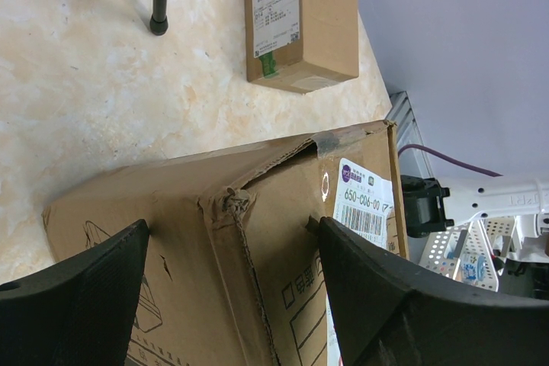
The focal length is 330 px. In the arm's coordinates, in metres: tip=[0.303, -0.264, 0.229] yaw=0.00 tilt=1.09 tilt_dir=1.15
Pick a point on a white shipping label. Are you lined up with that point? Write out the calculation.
White shipping label: pixel (275, 20)
Spot straight below the gripper: (234, 225)
Gap right in the picture ≈ 0.179 m
Gap up in the picture ≈ 0.232 m
Picture right, in the arm's axes = (cos(yaw), sin(yaw)) = (cos(0.00), sin(0.00)) = (1.000, 0.000)
Picture up, in the arm's axes = (-sin(yaw), cos(yaw)) = (0.000, 1.000)
Move = gap right · picture right + gap up · picture up = 0.179 · (1.000, 0.000) + 0.232 · (0.000, 1.000) = (0.179, 0.232) m
Goal = tip + move = (0.303, -0.264) + (0.179, 0.232) = (0.482, -0.032) m
Length of the move = √(0.179² + 0.232²) = 0.293 m
Lined up (within 0.02 m)? 0.293 ≥ 0.02, so no
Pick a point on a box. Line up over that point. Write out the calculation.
Box: pixel (302, 57)
Spot straight below the gripper: (234, 225)
Gap right in the picture ≈ 0.186 m
Gap up in the picture ≈ 0.175 m
Picture right, in the arm's axes = (cos(yaw), sin(yaw)) = (cos(0.00), sin(0.00)) = (1.000, 0.000)
Picture up, in the arm's axes = (-sin(yaw), cos(yaw)) = (0.000, 1.000)
Move = gap right · picture right + gap up · picture up = 0.186 · (1.000, 0.000) + 0.175 · (0.000, 1.000) = (0.186, 0.175) m
Goal = tip + move = (0.303, -0.264) + (0.186, 0.175) = (0.489, -0.089) m
Length of the move = √(0.186² + 0.175²) = 0.255 m
Lined up already (within 0.02 m)? 0.255 ≥ 0.02, so no
